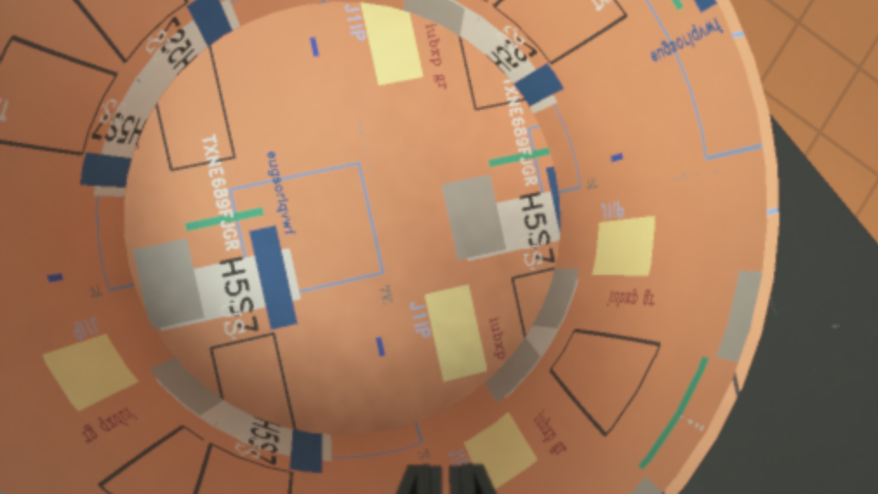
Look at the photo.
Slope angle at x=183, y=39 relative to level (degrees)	79 deg
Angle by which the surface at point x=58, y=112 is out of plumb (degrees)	9 deg
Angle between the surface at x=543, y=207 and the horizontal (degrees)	0 deg
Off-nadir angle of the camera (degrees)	7 deg
